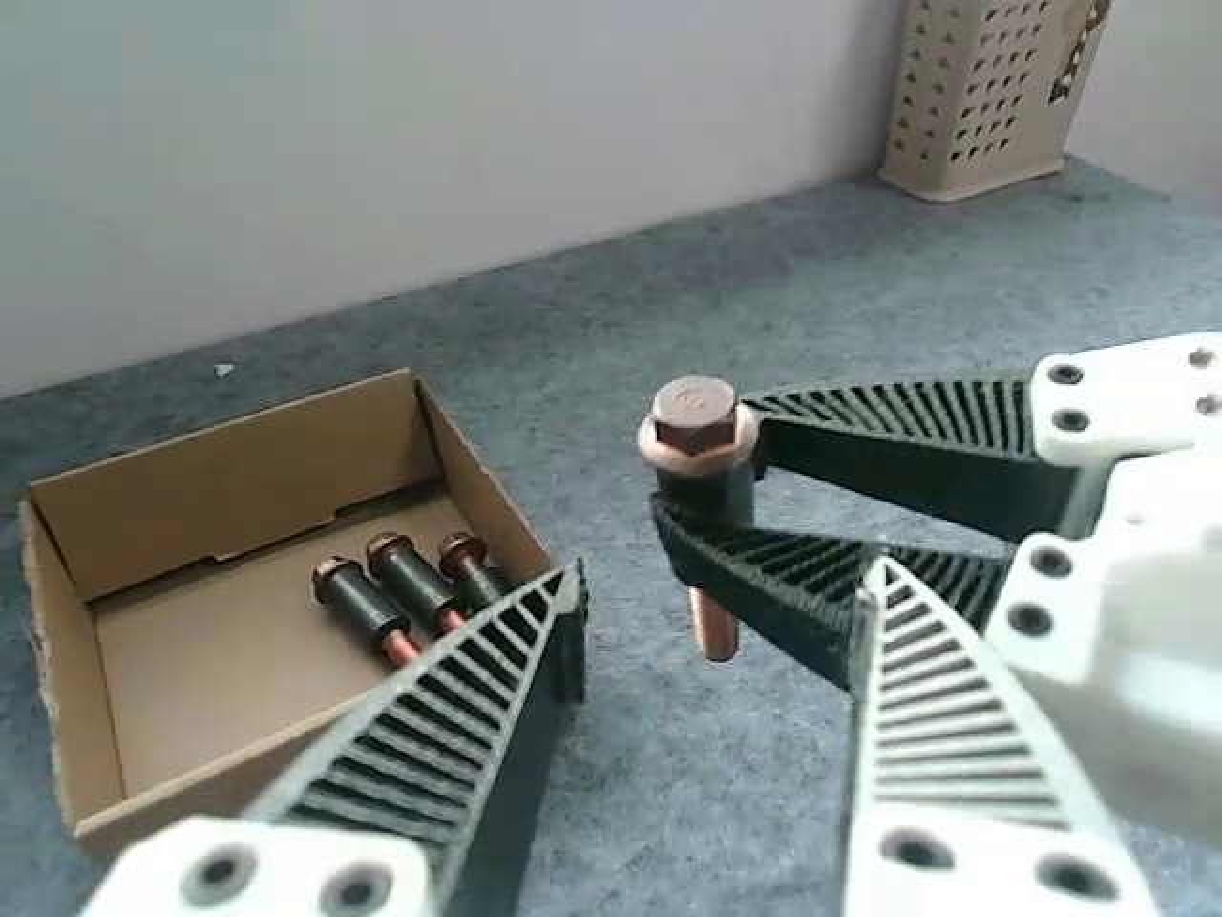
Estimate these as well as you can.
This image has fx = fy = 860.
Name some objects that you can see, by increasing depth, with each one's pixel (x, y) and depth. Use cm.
brown cardboard box: [188, 656]; 31.6 cm
beige plastic basket: [988, 96]; 59.4 cm

